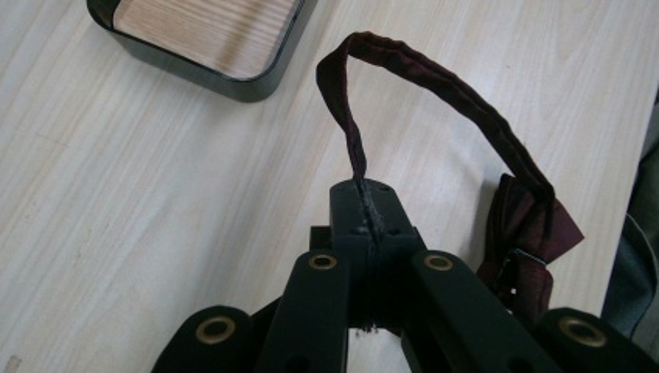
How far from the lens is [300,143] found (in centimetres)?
19.5

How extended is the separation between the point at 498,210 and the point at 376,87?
0.100 metres

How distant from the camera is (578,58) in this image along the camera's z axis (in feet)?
0.726

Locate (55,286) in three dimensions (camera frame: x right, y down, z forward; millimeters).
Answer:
(-142, 52, 173)

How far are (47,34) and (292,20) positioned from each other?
14.1 cm

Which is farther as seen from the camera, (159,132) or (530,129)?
(530,129)

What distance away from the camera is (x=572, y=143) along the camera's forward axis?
0.697 ft

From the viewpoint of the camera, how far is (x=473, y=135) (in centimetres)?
20.6

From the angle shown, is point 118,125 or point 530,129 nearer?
point 118,125

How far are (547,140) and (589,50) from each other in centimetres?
7.2

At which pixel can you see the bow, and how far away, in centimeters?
(535,229), 17.7 centimeters

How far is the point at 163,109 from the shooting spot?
0.190 meters

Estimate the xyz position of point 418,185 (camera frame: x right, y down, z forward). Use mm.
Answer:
(52, -1, 199)

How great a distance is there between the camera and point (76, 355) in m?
0.169

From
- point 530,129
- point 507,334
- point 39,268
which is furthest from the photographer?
point 530,129

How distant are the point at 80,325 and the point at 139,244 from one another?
4.9cm

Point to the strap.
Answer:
[435,81]

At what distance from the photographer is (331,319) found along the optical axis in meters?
0.057

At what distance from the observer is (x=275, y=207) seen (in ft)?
0.620
